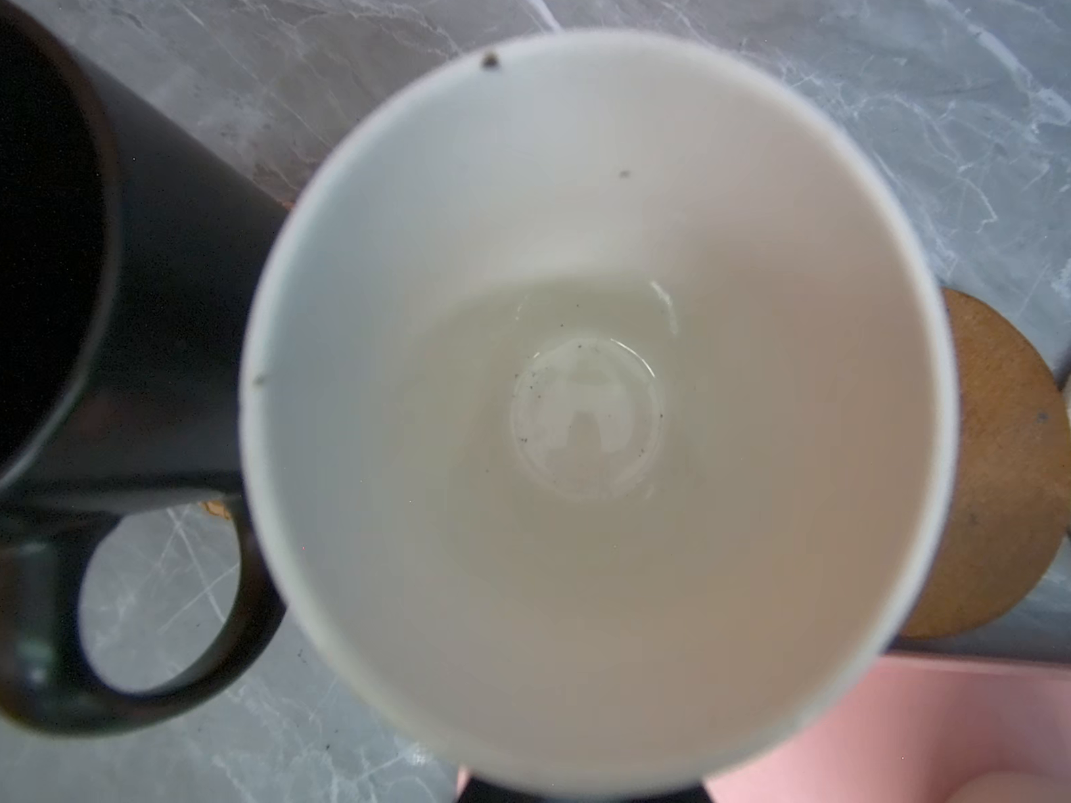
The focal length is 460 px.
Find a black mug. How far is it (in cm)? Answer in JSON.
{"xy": [114, 237], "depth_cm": 6.3}
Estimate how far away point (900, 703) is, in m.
0.149
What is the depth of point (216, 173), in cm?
8.7
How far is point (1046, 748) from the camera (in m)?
0.148
